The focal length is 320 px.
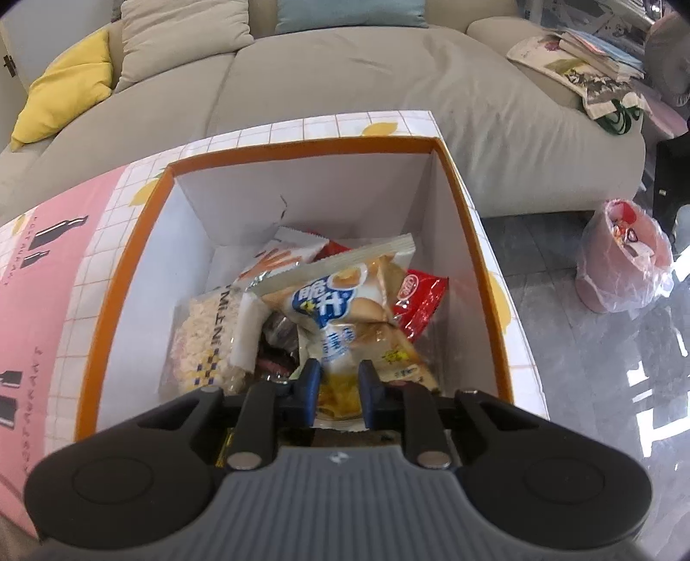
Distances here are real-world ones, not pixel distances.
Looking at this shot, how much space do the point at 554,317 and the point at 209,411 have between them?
801mm

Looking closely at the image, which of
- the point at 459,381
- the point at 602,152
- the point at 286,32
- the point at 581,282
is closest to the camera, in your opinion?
the point at 459,381

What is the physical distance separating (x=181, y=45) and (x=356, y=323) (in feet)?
3.152

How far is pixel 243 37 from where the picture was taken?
66.3cm

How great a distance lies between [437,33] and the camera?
2.040ft

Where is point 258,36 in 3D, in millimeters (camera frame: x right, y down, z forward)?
(-249, -774, 738)

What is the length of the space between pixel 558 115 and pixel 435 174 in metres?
0.523

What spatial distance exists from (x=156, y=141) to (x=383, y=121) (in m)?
0.403

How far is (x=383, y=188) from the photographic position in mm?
247

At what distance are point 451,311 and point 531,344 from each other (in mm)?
568

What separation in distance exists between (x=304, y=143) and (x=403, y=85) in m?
0.388

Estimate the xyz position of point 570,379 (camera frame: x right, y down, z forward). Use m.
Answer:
(0.522, 0.201, 0.578)

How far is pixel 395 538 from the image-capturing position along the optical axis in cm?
3.7

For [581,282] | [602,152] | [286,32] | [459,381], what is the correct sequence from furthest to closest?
[286,32], [581,282], [602,152], [459,381]

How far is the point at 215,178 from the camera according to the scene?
0.232 metres

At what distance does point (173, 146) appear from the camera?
46.8cm

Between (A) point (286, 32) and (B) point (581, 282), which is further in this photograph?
(A) point (286, 32)

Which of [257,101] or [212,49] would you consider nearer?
[257,101]

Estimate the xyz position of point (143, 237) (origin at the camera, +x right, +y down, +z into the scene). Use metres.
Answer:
(-0.136, -0.037, 0.192)

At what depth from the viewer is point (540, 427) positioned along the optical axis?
0.061 meters

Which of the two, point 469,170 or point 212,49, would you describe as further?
point 212,49

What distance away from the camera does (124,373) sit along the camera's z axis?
6.43 inches

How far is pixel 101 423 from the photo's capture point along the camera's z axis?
0.437 feet
